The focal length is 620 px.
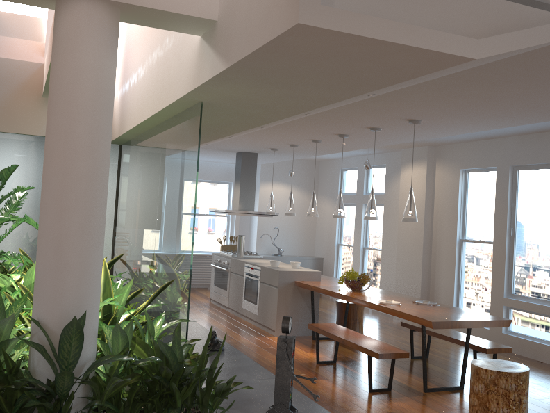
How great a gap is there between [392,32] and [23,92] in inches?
221

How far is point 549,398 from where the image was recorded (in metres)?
5.58

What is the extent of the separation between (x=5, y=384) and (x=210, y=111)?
234 centimetres

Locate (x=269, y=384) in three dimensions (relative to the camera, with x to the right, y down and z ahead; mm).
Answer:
(-34, 1213, 4232)

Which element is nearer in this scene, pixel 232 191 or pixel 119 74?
pixel 119 74

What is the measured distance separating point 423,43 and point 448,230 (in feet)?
21.6

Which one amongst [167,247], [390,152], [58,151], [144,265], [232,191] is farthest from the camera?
[232,191]

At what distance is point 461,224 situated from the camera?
341 inches

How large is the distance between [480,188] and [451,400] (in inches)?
151

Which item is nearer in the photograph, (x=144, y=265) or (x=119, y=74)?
(x=144, y=265)

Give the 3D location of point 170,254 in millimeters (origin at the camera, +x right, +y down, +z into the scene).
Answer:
(-792, 360, 4730)

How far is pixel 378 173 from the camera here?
35.5ft

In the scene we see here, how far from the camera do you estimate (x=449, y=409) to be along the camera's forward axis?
511 cm

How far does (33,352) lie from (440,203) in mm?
6952

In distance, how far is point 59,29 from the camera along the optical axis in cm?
318

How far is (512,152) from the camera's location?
772 cm

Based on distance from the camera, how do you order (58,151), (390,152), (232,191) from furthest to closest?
(232,191), (390,152), (58,151)

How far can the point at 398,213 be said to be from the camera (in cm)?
1004

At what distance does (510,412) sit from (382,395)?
1.10 m

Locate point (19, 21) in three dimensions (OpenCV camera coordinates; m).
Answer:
(-2.93, -2.13, 7.17)

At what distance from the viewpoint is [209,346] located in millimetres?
5118

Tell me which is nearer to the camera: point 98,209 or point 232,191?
point 98,209

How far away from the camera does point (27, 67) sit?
23.0 feet
